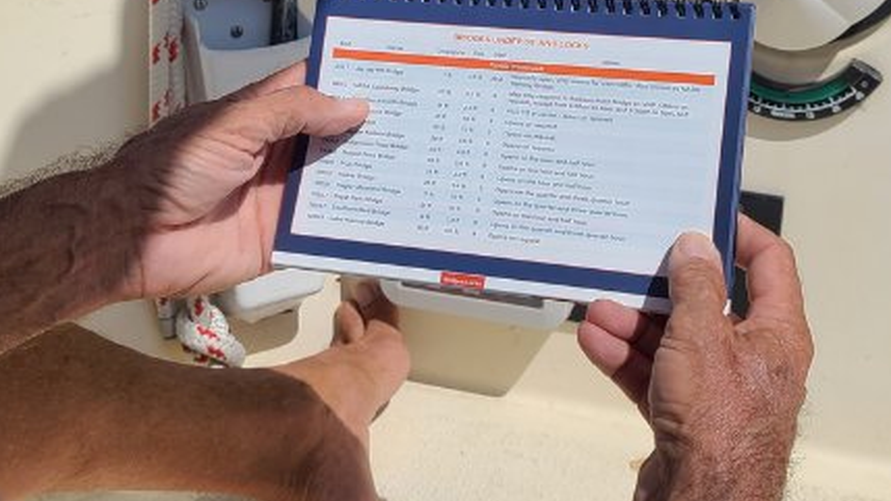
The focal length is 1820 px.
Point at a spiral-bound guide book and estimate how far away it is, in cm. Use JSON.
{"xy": [522, 140], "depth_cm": 92.7}
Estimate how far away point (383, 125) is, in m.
0.947
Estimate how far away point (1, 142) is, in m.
1.153
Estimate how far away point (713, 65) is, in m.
0.912
